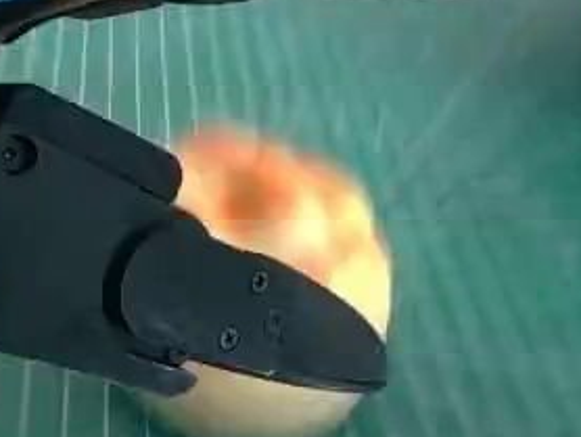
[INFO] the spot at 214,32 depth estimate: 13 inches
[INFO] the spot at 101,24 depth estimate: 13 inches
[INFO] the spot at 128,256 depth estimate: 4 inches
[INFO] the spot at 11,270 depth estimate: 3 inches
